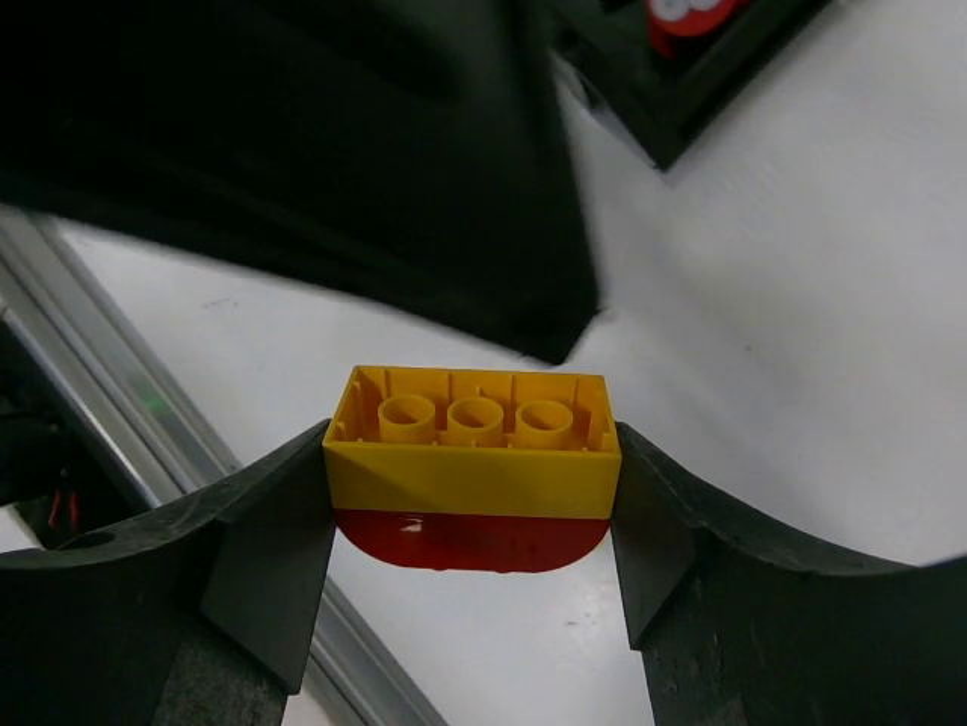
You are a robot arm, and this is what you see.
As far as I can tell, the yellow lego at (420, 439) is 130 millimeters from the camera.
For the yellow lego at (420, 439), the width is 35 millimeters.
The longest visible dimension of the yellow lego at (420, 439) is 63 millimeters.
